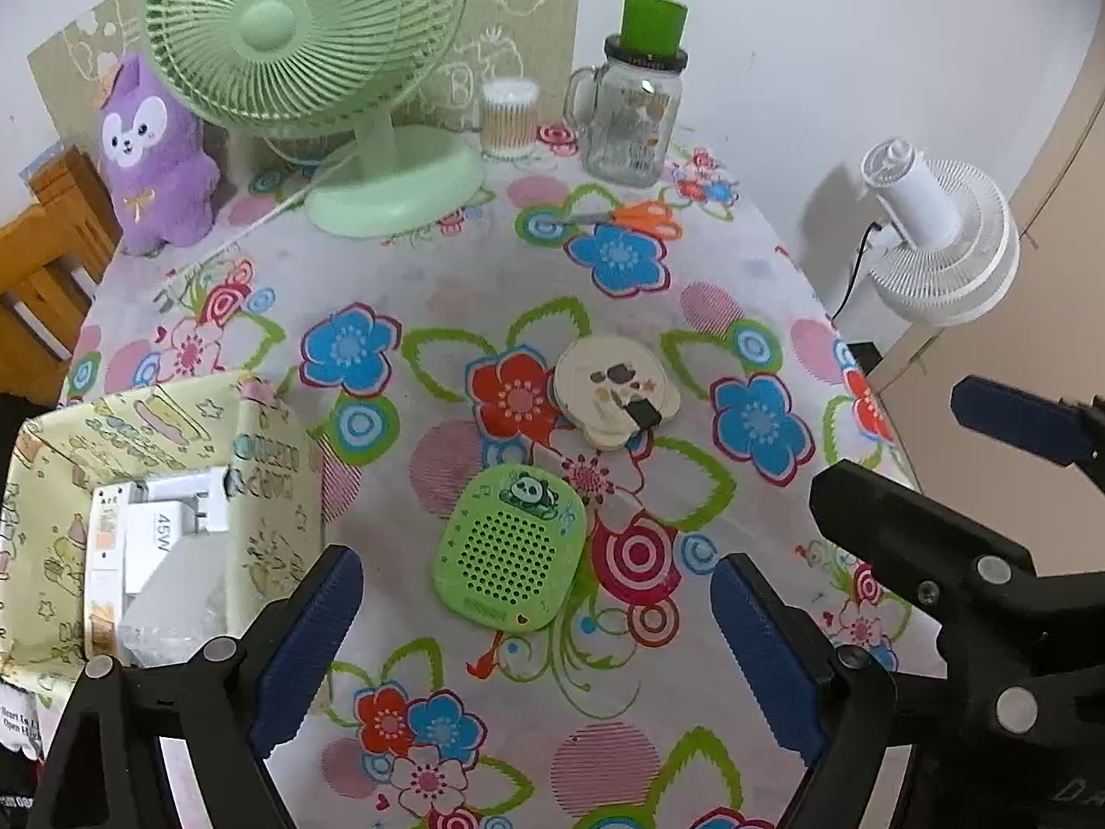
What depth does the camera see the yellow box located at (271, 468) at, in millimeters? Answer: 191
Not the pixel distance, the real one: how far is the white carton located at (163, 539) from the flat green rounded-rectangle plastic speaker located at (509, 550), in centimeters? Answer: 20.5
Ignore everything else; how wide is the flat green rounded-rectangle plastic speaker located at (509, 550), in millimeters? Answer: 74
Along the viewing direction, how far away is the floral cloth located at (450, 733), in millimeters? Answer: 207
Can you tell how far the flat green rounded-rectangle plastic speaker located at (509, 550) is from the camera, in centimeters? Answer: 24.7
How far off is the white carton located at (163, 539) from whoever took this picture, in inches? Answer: 8.3
